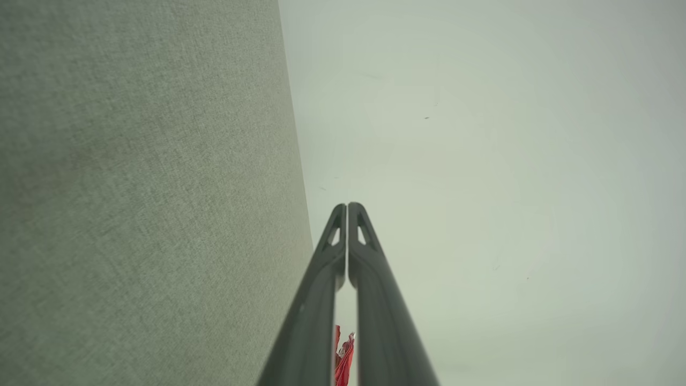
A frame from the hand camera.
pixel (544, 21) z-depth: 35.0 cm
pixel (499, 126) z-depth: 41.0 cm
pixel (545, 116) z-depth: 39.6 cm
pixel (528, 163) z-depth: 43.1 cm
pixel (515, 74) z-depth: 37.9 cm
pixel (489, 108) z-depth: 40.3 cm
